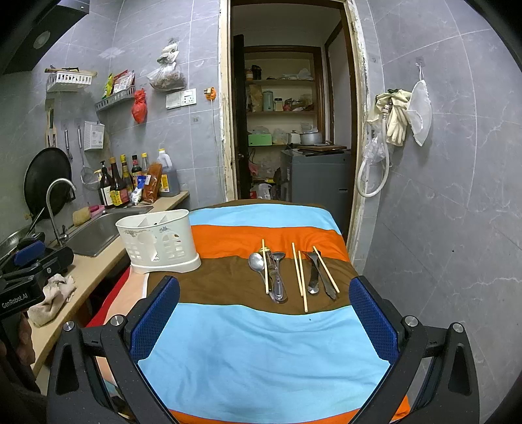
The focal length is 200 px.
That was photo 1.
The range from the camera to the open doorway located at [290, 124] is 2.106 m.
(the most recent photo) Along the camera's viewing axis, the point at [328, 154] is 1.302 m out.
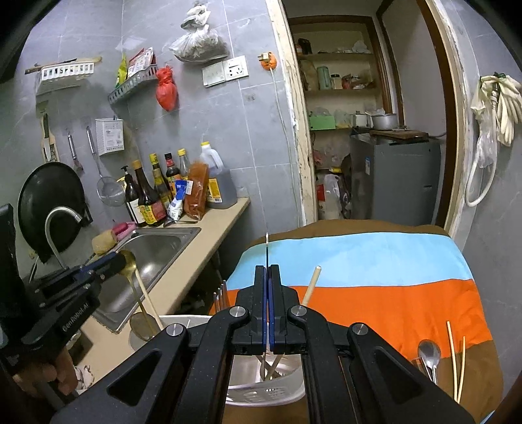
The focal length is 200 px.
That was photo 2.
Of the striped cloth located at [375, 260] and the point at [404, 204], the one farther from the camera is the point at [404, 204].
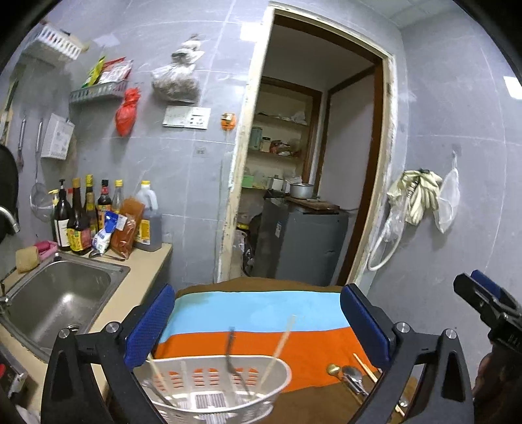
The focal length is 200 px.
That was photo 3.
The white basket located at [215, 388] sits 0.227 m from the camera.
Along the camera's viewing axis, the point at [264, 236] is 1.595 m out.
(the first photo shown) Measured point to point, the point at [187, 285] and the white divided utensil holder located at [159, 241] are 0.109 m apart.
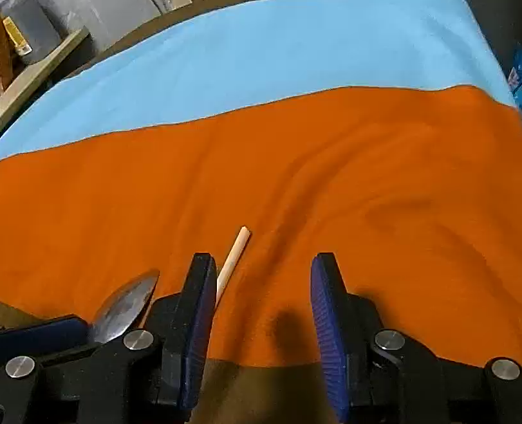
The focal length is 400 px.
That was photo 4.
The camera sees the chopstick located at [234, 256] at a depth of 0.177 m.
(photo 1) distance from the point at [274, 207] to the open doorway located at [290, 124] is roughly 1.766 m
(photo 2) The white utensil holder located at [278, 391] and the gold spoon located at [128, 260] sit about 0.194 m from each other.
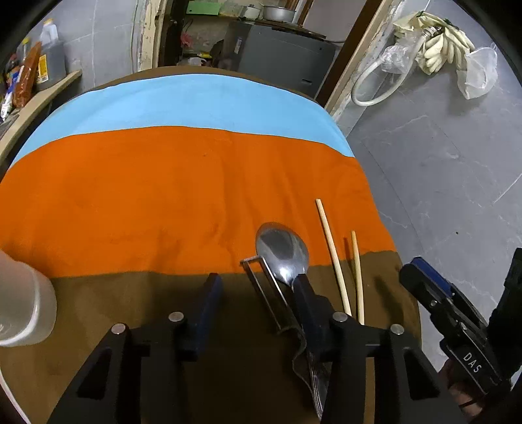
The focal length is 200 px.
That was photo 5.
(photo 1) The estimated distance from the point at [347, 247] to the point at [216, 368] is 1.167 m.
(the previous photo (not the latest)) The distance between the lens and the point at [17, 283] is 0.228 m.
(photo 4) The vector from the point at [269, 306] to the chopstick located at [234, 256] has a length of 0.031 m.
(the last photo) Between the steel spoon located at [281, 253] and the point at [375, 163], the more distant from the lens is the point at [375, 163].
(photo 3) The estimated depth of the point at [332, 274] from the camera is 1.439 m.
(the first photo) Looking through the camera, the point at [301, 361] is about 0.221 m away.
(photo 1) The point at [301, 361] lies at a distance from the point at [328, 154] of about 1.324 m.
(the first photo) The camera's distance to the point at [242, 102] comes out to 1.618 m.
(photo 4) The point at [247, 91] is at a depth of 0.253 m.
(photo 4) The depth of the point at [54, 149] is 0.313 m.
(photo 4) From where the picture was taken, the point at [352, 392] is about 0.071 m away.
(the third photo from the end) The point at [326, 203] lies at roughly 1.487 m from the camera.
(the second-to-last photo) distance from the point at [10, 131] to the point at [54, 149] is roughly 0.159 m
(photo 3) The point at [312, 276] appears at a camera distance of 1.394 m.
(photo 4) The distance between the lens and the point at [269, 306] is 0.160 m.
